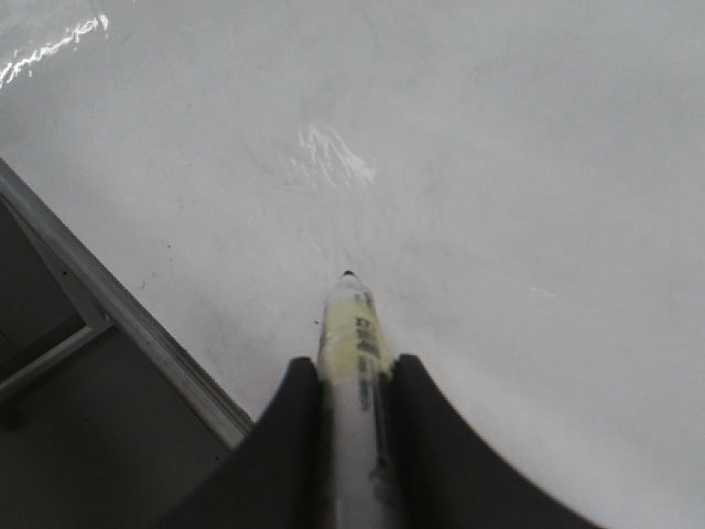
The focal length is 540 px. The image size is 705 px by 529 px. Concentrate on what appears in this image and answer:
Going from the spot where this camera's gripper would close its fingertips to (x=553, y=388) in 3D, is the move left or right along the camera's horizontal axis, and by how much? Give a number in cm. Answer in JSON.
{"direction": "right", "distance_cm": 7.4}

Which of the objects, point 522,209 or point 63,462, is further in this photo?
point 63,462

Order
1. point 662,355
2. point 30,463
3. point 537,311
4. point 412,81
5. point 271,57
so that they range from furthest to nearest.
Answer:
point 30,463
point 271,57
point 412,81
point 537,311
point 662,355

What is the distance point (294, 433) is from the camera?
8.3 cm

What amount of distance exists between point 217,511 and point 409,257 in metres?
0.179

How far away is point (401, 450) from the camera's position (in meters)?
0.090

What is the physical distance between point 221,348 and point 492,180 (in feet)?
0.544

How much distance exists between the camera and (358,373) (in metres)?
0.105

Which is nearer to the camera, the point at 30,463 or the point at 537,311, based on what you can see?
the point at 537,311

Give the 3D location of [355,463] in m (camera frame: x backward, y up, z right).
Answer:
(-0.084, -0.033, 0.000)

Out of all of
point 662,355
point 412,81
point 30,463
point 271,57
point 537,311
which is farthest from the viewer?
point 30,463

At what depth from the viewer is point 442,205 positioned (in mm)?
229

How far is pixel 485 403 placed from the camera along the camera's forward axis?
21.9 cm

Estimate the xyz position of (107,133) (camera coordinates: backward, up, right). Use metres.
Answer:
(-0.335, 0.073, -0.154)

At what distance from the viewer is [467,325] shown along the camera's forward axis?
8.78 inches

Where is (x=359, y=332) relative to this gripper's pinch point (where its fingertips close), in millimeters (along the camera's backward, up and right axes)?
(-6, 14, 0)

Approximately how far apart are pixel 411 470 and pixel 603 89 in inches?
6.70

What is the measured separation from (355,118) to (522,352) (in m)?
0.126

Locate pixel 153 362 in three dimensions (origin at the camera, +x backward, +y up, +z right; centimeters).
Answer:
(-30.7, -6.2, -11.5)

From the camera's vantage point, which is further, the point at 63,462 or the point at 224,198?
the point at 63,462

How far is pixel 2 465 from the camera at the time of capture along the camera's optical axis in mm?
1132

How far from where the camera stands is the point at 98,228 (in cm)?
33.9

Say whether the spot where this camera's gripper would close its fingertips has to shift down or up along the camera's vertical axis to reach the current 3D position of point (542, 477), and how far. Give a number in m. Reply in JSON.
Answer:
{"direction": "down", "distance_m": 0.054}

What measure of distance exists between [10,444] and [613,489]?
1.310 m

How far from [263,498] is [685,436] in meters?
0.175

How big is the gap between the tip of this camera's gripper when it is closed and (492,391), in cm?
11.7

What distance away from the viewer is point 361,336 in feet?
0.398
